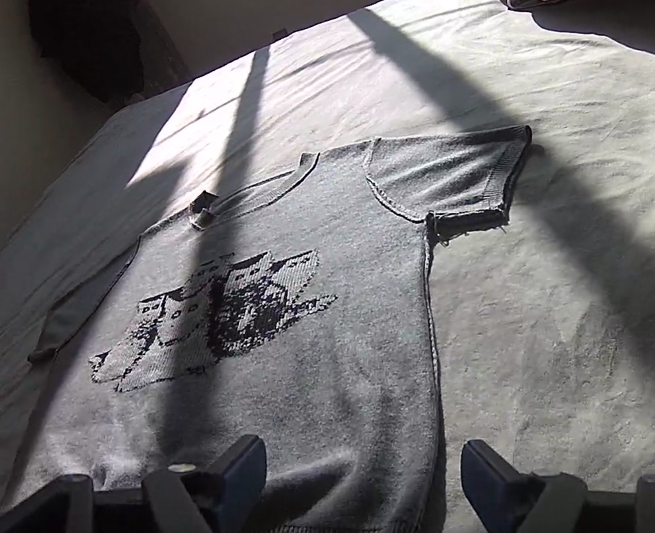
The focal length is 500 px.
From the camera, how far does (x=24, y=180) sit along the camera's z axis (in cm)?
201.9

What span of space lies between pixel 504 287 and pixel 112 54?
103.40 inches

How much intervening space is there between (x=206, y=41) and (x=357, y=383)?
9.343ft

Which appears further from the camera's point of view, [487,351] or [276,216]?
[276,216]

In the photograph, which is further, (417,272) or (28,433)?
(28,433)

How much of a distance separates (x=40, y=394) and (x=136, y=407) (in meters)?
0.207

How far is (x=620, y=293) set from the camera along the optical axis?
28.2cm

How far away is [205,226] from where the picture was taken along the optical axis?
24.99 inches

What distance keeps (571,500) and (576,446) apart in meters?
0.180

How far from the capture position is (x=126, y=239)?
29.70 inches

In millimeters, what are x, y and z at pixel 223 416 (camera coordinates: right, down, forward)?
(-78, 109, 354)

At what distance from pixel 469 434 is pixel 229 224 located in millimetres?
423

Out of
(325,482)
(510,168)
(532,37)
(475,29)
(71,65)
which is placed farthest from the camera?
(71,65)

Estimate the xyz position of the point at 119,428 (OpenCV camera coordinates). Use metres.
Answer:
(-0.186, 0.138, 0.400)

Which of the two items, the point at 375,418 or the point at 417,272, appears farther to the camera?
the point at 417,272

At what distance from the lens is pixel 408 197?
0.473 meters

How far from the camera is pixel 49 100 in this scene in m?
2.244

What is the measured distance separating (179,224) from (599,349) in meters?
0.572

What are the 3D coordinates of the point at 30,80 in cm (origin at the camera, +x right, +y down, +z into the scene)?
(-155.1, -100.5, 215.7)

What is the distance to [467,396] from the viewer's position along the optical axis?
27.8 cm

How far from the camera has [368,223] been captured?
46.9 centimetres

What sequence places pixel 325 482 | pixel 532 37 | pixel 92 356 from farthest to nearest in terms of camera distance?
pixel 532 37
pixel 92 356
pixel 325 482

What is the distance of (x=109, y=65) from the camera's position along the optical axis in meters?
2.340
